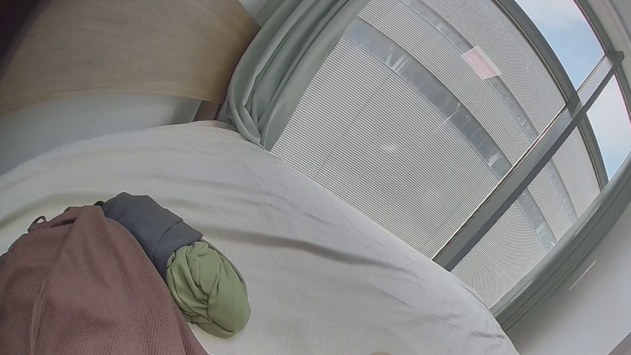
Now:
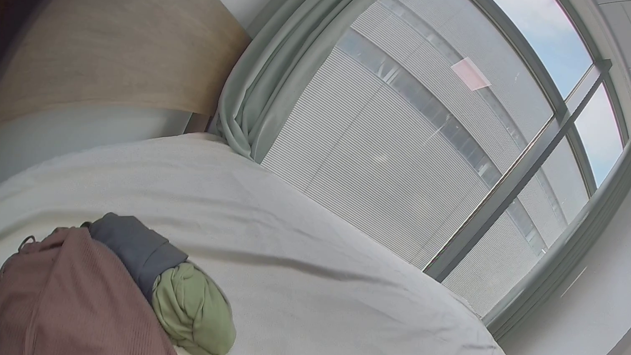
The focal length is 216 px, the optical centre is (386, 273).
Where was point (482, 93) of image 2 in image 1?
[492, 82]
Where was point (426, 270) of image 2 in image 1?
[435, 259]
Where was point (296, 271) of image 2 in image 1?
[308, 254]
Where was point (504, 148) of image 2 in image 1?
[514, 138]
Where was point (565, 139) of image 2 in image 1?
[576, 130]
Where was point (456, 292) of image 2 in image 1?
[465, 281]
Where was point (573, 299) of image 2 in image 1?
[581, 292]
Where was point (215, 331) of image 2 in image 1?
[230, 308]
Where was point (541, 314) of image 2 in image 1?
[549, 307]
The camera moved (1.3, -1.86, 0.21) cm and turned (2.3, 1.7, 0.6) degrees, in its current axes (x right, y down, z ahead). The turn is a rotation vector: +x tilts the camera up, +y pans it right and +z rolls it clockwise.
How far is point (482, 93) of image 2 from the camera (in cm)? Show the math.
Match in image 1: (492, 82)
Lens distortion: too large to triangulate
Depth ≈ 101.2 cm
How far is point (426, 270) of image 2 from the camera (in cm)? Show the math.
Match in image 1: (435, 259)
Lens distortion: small
Corrected for the turn = (435, 259) rotated by (-2.3, -1.7, -0.6) degrees = (428, 267)
Parallax in y = 267 − 270 = -3 px, too small to triangulate
Depth ≈ 156.9 cm
